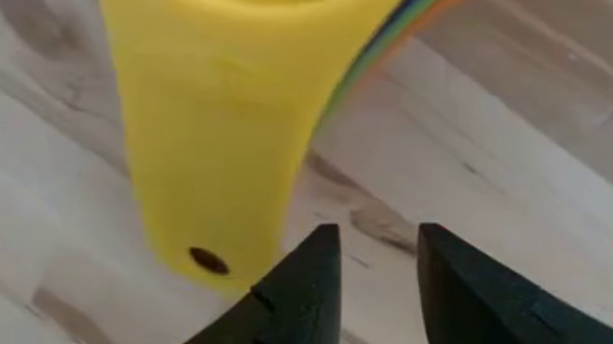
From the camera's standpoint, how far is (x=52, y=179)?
0.631ft

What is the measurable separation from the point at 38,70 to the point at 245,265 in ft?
0.361

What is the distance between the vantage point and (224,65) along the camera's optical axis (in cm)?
8.5

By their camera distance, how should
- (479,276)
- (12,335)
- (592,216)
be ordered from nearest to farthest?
(479,276) → (592,216) → (12,335)

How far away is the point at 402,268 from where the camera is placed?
0.538ft

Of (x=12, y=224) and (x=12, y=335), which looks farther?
(x=12, y=335)

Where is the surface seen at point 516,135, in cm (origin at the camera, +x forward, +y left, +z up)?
(13.7, -5.6, 1.0)

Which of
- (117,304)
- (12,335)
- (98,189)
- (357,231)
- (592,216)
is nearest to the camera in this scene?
(592,216)

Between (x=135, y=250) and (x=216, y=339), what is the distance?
14.1 cm

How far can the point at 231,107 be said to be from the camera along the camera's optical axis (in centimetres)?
8.9

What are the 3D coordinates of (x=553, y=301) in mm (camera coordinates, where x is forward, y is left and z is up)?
(70, -34, -18)

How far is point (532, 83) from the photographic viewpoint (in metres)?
0.131

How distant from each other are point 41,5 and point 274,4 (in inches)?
4.67

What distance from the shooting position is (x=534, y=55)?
5.05 inches

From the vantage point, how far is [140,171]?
10.6 cm

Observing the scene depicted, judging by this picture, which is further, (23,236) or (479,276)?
(23,236)

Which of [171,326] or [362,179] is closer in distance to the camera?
[362,179]

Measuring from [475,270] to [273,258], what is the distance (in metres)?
0.045

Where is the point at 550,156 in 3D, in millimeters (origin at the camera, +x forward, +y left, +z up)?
(137, -65, 4)

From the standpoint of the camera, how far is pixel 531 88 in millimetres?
131

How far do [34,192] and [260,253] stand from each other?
0.125 meters

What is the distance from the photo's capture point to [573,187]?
5.43 inches

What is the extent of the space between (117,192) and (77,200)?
0.018m
